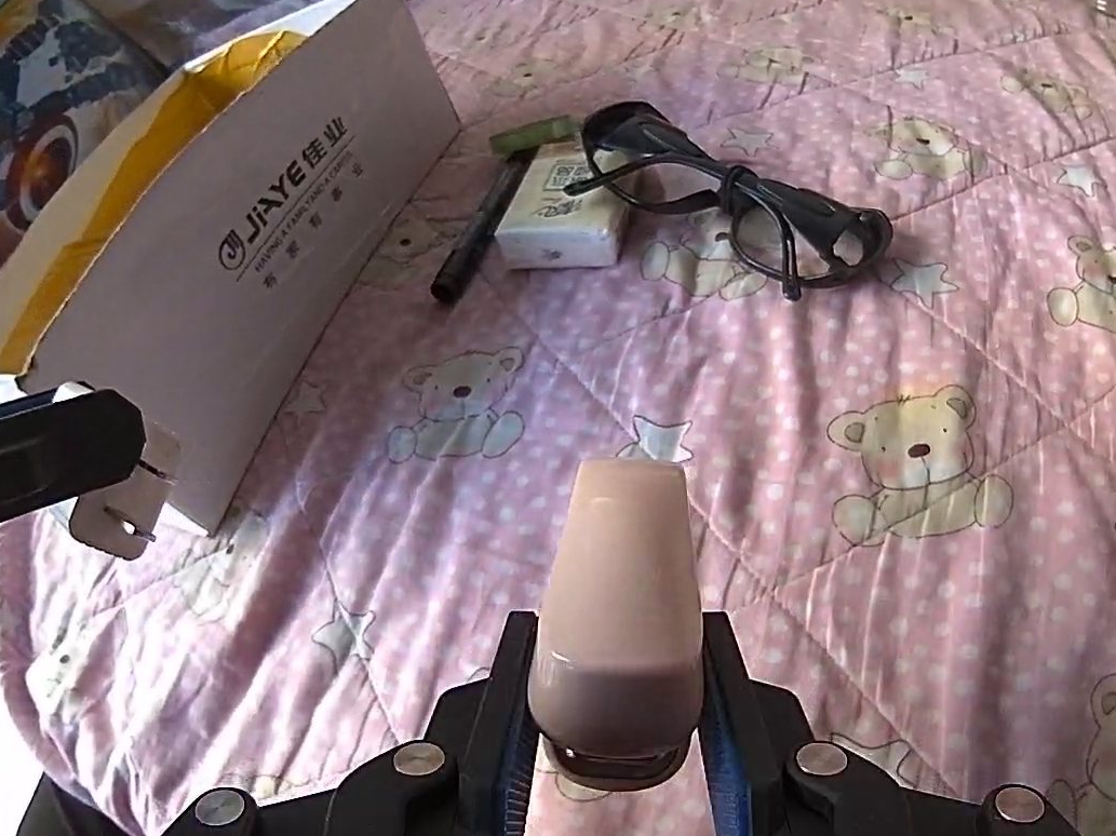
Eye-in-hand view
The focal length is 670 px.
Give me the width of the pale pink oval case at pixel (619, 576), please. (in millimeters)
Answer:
24 mm.
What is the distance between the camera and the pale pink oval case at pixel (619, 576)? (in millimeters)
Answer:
99 mm.
